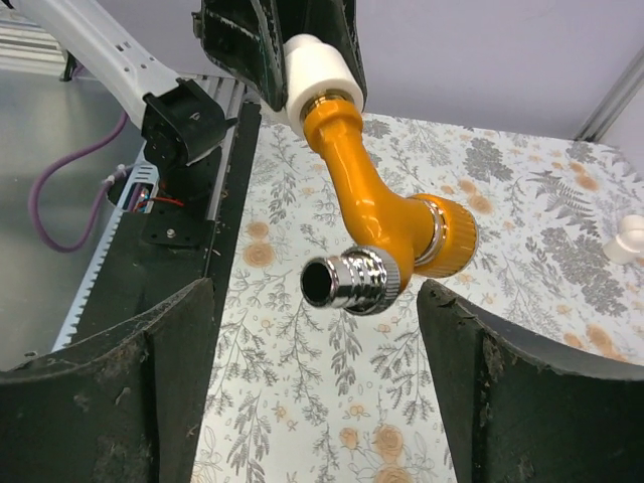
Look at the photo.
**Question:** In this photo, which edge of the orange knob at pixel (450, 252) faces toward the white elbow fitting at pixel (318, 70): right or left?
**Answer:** Left

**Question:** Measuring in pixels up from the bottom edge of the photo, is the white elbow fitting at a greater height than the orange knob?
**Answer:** Yes

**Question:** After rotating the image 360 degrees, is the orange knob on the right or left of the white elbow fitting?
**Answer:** Right

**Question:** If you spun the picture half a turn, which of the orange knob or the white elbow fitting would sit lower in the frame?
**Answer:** The white elbow fitting

